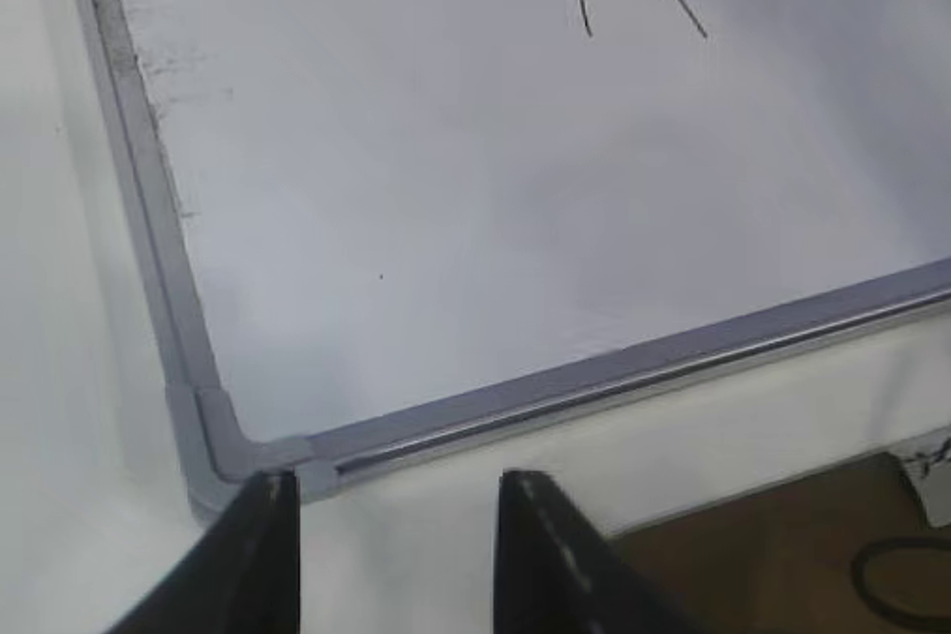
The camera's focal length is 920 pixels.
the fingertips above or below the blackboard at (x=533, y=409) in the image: below
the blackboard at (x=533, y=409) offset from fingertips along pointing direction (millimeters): 193
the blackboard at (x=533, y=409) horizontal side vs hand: right
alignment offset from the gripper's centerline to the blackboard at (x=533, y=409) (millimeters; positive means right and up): [50, -80]
